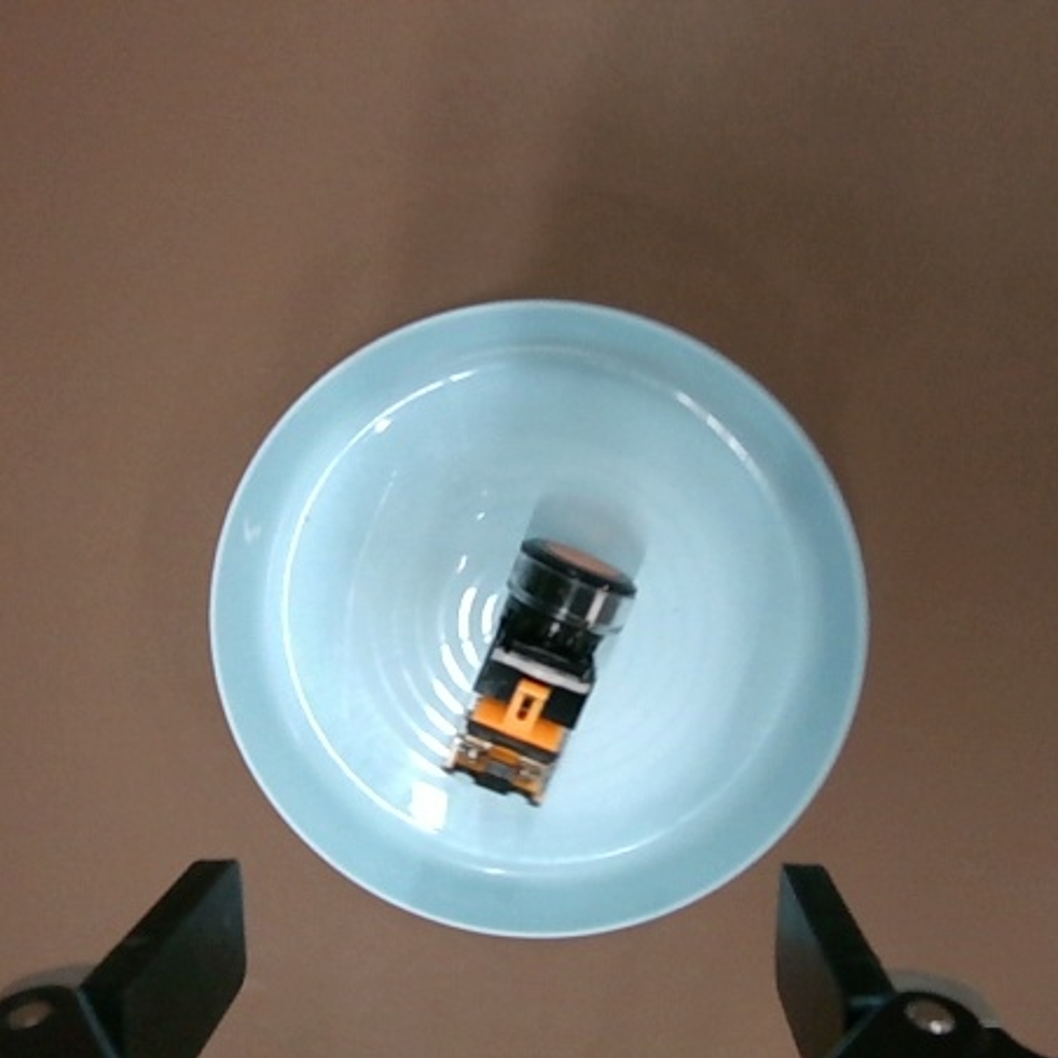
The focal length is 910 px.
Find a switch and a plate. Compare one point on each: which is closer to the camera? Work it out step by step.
Switch: pixel (546, 665), depth ≈ 23.9 cm
Plate: pixel (354, 607), depth ≈ 26.8 cm
Comparison: 23.9 < 26.8
Closer to the camera: switch
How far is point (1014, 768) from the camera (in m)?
0.282
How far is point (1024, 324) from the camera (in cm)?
25.8
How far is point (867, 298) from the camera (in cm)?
25.7
